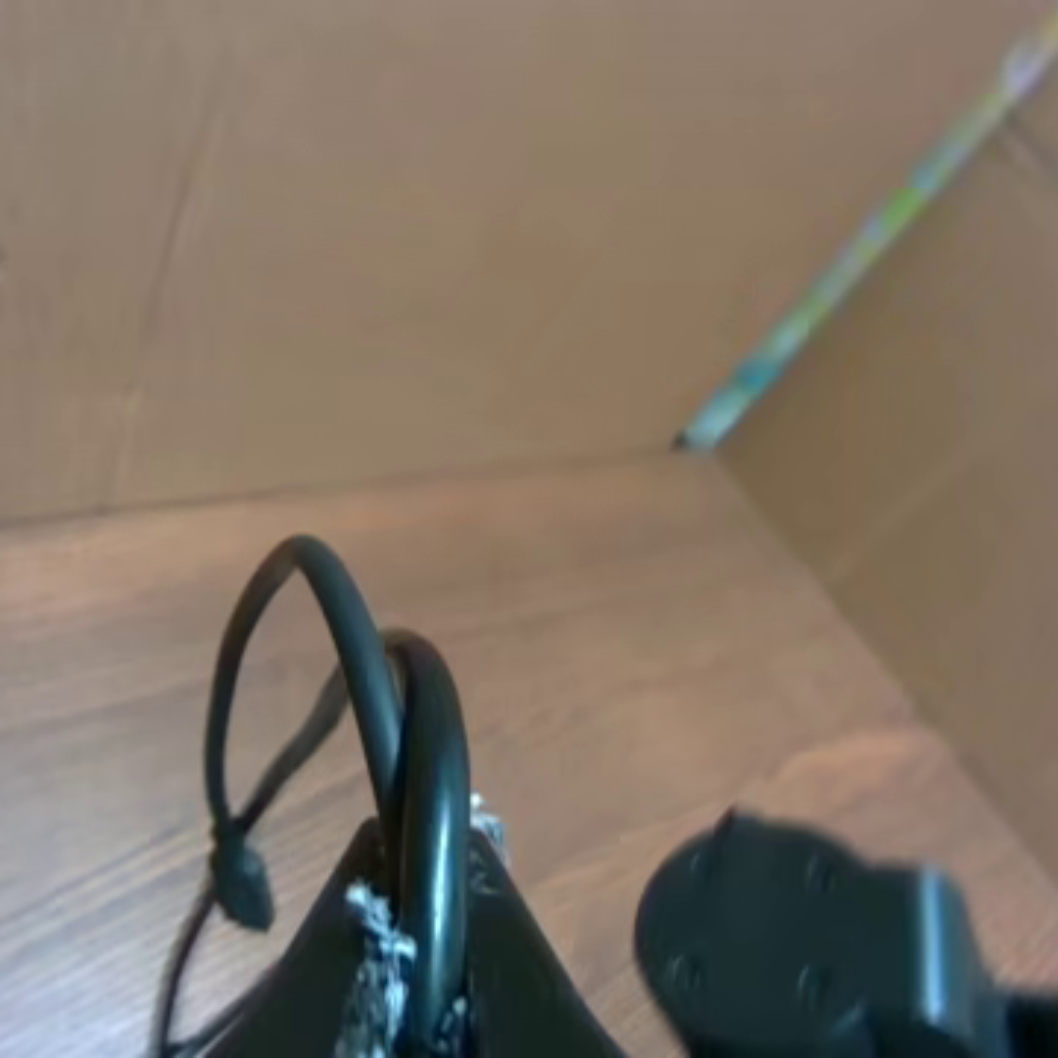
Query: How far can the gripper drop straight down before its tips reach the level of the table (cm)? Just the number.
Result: 49.8
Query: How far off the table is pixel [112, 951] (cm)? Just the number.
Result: 0.0
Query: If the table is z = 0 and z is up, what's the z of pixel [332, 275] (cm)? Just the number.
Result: 22.7
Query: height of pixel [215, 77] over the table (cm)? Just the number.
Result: 35.2
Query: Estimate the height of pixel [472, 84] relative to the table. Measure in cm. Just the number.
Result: 37.5
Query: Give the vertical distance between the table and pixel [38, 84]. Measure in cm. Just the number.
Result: 33.3
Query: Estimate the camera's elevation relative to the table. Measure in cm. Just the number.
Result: 58.3
